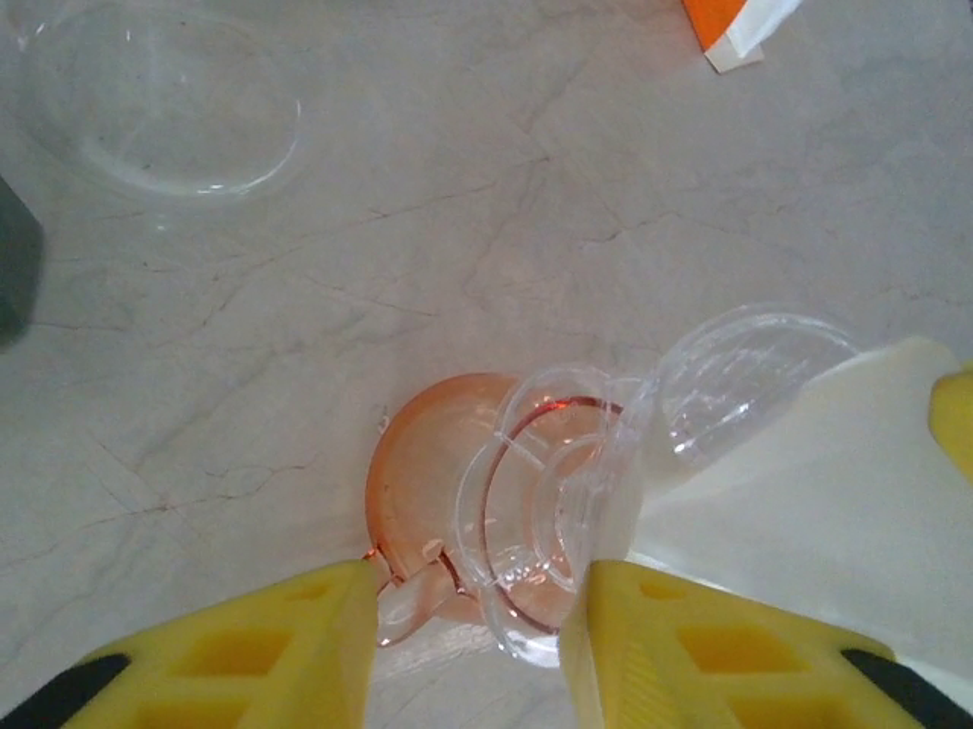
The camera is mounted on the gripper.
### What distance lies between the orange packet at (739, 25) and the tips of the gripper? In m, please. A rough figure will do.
Measured at the fingertips, my distance to the orange packet at (739, 25) is 0.38 metres.

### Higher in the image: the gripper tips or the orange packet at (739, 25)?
In the image, the orange packet at (739, 25) appears higher than the gripper tips.

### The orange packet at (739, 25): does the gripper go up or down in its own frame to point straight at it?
For pointing at the orange packet at (739, 25), the required vertical shift in gripper coordinates is up.

